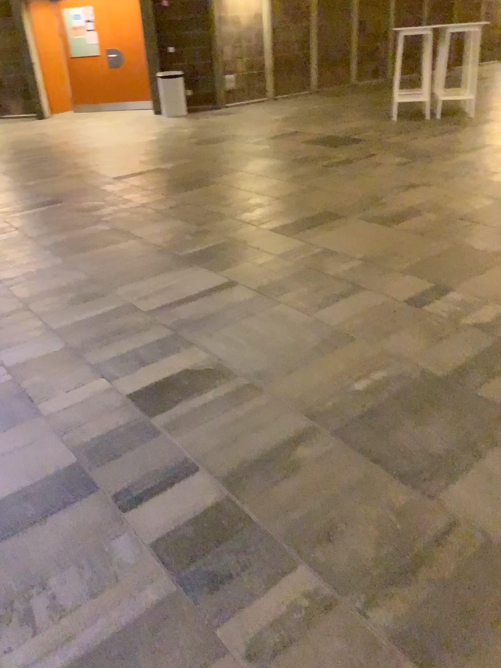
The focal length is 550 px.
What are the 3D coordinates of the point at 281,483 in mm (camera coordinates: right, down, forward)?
(108, 517, 1830)

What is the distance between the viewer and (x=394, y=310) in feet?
9.40

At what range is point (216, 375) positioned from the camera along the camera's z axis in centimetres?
242

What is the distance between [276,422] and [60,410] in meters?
0.89

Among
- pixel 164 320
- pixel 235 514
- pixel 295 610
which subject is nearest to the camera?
pixel 295 610

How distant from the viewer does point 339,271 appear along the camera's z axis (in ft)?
11.0

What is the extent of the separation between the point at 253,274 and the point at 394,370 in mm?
1305

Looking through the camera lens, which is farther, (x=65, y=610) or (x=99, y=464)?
(x=99, y=464)

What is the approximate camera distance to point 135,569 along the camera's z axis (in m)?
1.56

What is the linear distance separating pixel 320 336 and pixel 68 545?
1.49 meters

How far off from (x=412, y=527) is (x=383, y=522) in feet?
0.27

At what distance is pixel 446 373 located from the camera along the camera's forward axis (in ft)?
7.68

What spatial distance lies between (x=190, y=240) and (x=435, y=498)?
2796 millimetres

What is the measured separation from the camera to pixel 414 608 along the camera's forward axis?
141 centimetres

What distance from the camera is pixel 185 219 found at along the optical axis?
451cm

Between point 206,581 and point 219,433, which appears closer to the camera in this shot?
point 206,581

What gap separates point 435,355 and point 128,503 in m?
1.48

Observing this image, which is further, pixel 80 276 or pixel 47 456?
pixel 80 276

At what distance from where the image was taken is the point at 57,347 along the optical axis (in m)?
2.74

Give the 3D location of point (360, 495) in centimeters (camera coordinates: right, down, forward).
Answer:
(35, 54, 176)

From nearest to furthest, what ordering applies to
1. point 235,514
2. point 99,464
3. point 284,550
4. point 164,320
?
point 284,550, point 235,514, point 99,464, point 164,320

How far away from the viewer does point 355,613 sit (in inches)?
55.3

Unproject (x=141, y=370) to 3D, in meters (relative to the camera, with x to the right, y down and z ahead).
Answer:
(-0.49, 0.20, 2.49)
